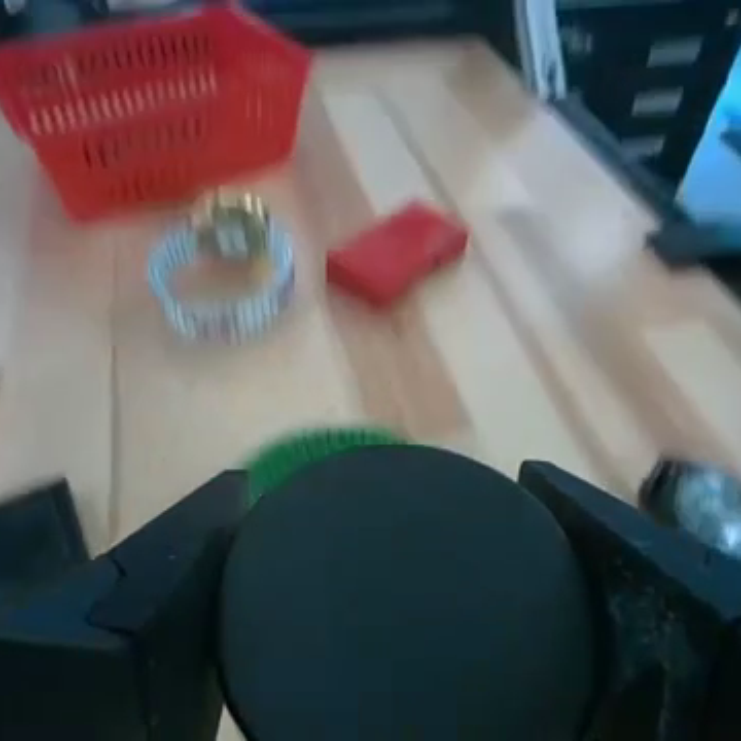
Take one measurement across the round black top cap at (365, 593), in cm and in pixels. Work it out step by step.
Real size ≈ 4.2 cm
Edge pixels: (221, 593), (589, 593)
Apparent size = 589 - 221 = 368 px
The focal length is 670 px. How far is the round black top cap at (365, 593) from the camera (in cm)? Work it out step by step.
Depth = focal length * real size / apparent size = 670 * 4.2 / 368 = 7.6 cm
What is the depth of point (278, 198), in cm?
36.0
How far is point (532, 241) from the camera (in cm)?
33.1
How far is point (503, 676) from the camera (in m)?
0.071
